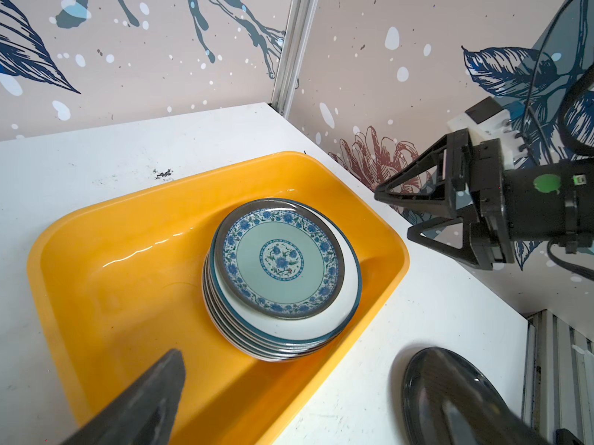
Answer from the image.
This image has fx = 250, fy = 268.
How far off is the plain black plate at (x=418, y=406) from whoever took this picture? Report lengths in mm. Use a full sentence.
In camera coordinates, the plain black plate at (x=418, y=406) has a depth of 275 millimeters.
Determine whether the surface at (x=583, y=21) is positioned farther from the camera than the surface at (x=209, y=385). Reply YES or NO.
YES
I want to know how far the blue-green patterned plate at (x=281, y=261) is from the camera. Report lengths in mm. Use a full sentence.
The depth of the blue-green patterned plate at (x=281, y=261) is 298 millimeters.
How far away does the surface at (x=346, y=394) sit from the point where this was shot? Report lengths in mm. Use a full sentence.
From the lens, the surface at (x=346, y=394) is about 274 millimeters away.
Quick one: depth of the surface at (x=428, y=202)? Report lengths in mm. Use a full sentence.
The scene depth at the surface at (x=428, y=202) is 194 millimeters.
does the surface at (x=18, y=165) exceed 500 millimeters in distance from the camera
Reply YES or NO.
NO
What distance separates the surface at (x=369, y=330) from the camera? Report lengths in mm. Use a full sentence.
The scene depth at the surface at (x=369, y=330) is 331 millimeters.
